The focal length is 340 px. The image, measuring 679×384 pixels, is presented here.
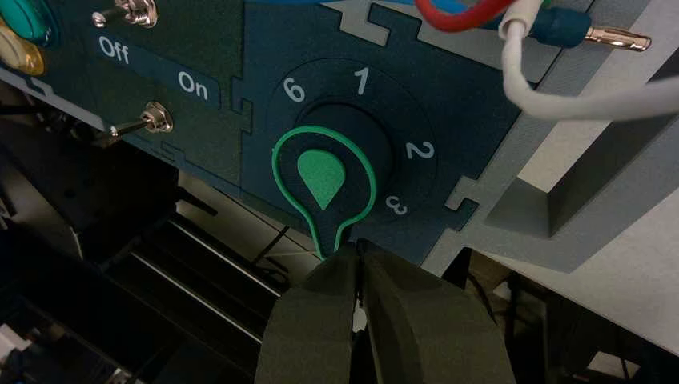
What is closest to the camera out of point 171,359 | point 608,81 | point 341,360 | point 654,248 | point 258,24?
point 341,360

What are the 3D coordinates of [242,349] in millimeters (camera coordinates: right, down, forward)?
(-91, 152, 322)

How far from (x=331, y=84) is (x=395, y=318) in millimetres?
81

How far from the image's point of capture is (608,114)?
35 millimetres

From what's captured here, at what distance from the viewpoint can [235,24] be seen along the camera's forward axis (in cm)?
12.4

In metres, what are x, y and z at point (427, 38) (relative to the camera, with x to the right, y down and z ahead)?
(0.027, -0.045, 0.100)

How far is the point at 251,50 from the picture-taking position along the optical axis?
12.8cm

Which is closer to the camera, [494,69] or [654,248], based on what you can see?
[494,69]

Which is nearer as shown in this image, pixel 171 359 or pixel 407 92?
pixel 407 92

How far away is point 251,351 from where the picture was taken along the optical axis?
324 mm

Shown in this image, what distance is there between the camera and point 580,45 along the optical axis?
0.09 metres

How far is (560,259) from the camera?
12.3 centimetres

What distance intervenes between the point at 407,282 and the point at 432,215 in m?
0.05

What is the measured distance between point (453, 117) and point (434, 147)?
13 millimetres

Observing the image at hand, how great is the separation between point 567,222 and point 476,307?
0.06 metres

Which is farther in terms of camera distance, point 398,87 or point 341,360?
point 398,87

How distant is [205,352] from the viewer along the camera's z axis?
0.32 metres

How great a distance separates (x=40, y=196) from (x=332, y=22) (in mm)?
283

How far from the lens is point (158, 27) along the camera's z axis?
0.14 m

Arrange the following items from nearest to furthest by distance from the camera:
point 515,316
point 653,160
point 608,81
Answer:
1. point 653,160
2. point 608,81
3. point 515,316

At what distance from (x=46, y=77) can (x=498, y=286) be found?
4.497ft

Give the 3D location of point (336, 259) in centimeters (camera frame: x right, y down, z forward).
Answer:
(0.0, 2.3, 11.3)

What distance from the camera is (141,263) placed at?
0.34 m
